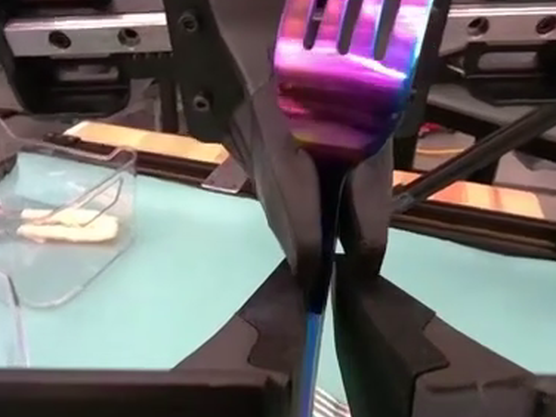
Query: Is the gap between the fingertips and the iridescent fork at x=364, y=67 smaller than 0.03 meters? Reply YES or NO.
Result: NO
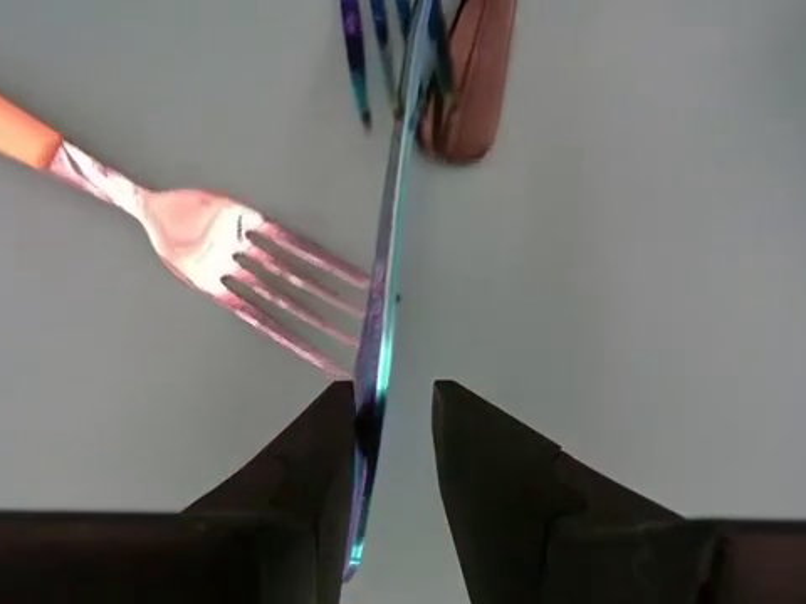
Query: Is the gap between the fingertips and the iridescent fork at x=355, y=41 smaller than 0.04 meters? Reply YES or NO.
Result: NO
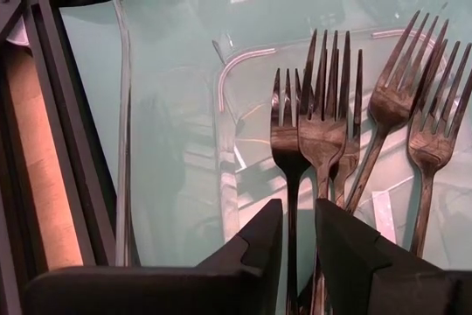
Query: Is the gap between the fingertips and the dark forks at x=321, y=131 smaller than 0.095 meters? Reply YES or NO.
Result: YES
